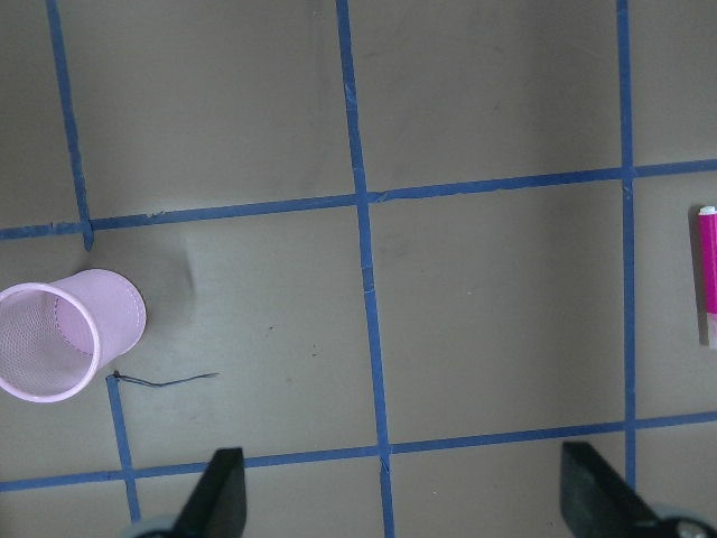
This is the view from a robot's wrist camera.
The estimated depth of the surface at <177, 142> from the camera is 45.4 cm.
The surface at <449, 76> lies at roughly 45.0 cm from the camera.
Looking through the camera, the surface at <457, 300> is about 48.0 cm away.
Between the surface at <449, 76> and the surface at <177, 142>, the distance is 24.3 cm.
